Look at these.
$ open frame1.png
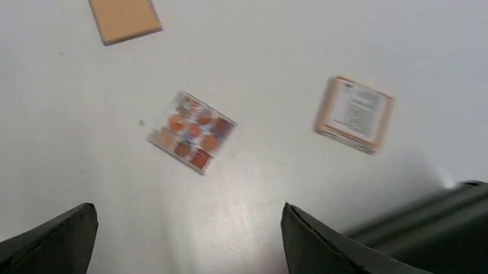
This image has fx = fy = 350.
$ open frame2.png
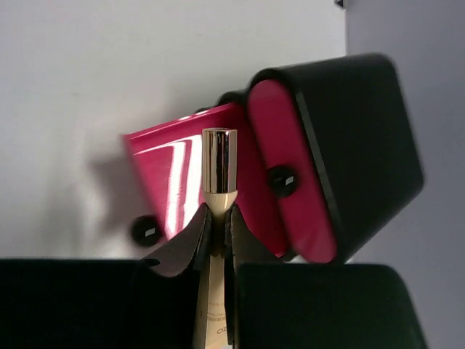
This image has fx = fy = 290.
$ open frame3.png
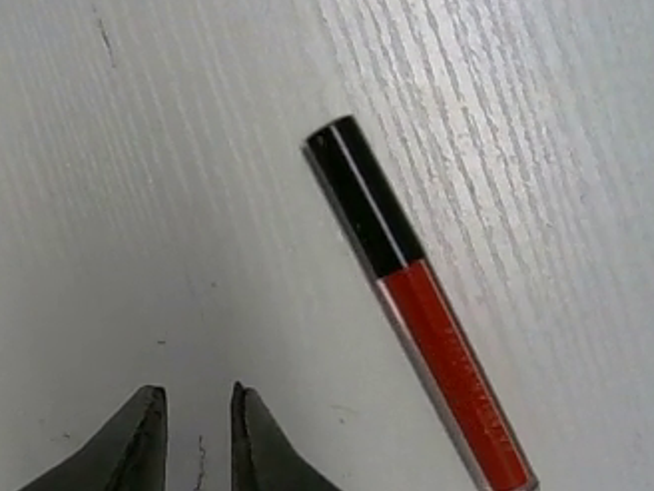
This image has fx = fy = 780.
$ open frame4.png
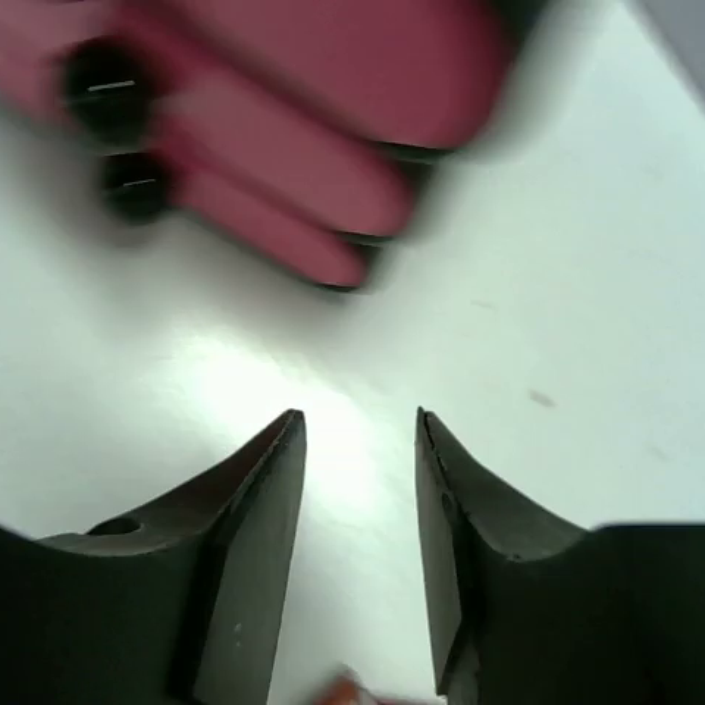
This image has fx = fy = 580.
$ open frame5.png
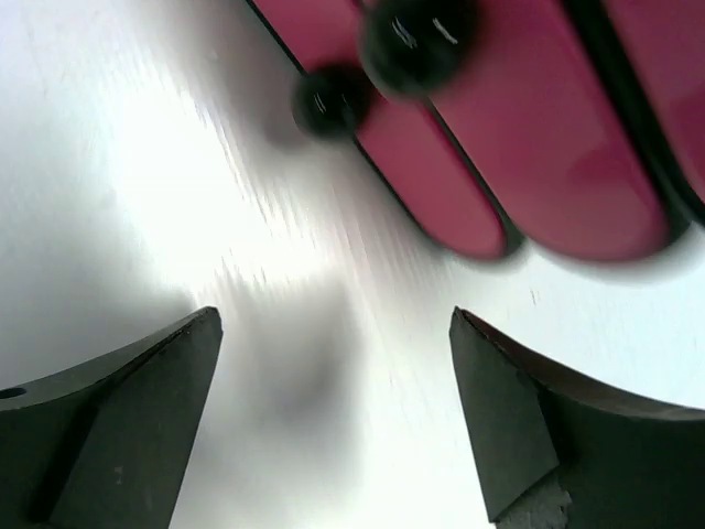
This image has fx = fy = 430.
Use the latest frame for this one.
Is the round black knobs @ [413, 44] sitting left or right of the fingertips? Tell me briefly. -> To center on the round black knobs @ [413, 44], the arm must translate right.
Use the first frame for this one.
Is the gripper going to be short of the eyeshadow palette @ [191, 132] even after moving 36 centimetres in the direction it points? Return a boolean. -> False
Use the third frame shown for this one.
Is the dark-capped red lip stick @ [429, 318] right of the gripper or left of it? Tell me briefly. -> Relative to the end effector, the dark-capped red lip stick @ [429, 318] falls on the right.
